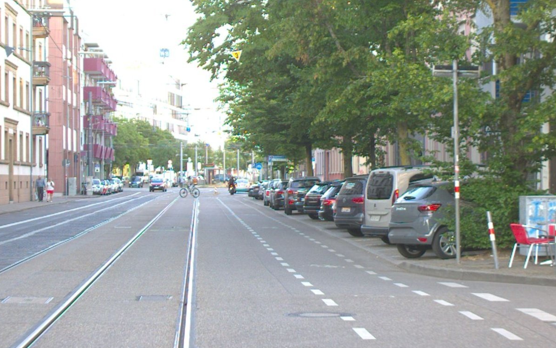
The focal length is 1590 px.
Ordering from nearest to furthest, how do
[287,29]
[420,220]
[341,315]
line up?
[341,315], [420,220], [287,29]

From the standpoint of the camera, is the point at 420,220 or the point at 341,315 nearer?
the point at 341,315

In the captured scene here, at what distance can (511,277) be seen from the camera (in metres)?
24.6

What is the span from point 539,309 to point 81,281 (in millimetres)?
7363

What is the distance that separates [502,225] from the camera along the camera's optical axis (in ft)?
84.5

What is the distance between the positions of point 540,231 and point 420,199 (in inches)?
191

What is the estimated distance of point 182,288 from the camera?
21.7 meters

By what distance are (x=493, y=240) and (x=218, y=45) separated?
3360cm

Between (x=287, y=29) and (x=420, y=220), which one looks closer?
(x=420, y=220)

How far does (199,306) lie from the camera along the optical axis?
19.1 m

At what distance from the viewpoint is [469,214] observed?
27.1m

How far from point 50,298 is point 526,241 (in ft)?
37.9

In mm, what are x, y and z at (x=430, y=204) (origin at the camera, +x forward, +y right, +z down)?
(30093, 2870, 578)

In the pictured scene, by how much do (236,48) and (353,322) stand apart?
44.0m

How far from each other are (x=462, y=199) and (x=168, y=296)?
36.5ft

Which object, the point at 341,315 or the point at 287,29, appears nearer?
the point at 341,315

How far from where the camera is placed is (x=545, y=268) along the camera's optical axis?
25587mm

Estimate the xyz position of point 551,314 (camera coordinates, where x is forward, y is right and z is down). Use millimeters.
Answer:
(17442, 2974, 1521)

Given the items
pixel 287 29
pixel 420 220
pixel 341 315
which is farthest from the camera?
pixel 287 29

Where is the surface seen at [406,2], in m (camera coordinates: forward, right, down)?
(42.68, 3.43, -4.56)

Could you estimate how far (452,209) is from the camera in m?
29.8

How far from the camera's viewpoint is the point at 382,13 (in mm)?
44112

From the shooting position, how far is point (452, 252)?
2995 centimetres
